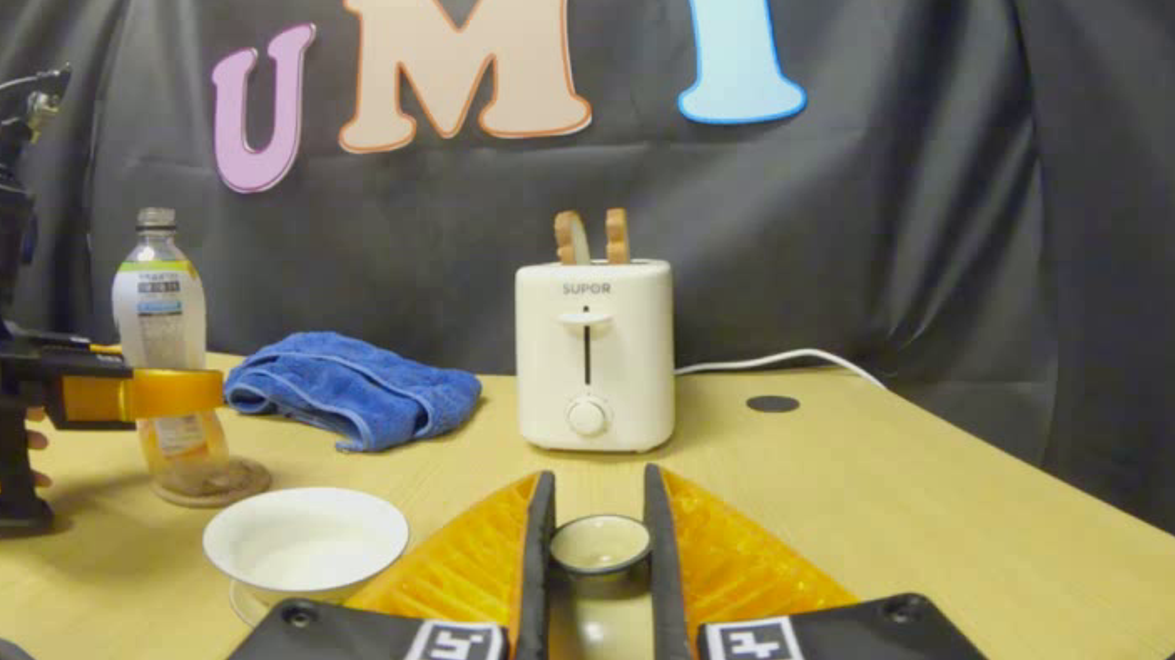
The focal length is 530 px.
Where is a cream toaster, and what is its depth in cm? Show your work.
Pixel: (594, 356)
Endpoints: (516, 349), (673, 343)
Size in the image = √((673 − 516)² + (349 − 343)²) = 157 px
Real size ≈ 13.2 cm
Distance from the camera = focal length × real size ÷ size in the image = 530 × 13.2 ÷ 157 = 44.6 cm
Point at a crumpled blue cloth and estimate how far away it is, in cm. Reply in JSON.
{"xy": [353, 390], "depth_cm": 46.5}
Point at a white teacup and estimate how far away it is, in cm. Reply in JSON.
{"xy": [306, 540], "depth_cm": 17.9}
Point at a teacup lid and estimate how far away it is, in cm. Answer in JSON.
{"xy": [600, 548], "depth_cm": 11.3}
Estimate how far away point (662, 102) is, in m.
0.738
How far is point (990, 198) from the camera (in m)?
0.642
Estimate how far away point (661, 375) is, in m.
0.433
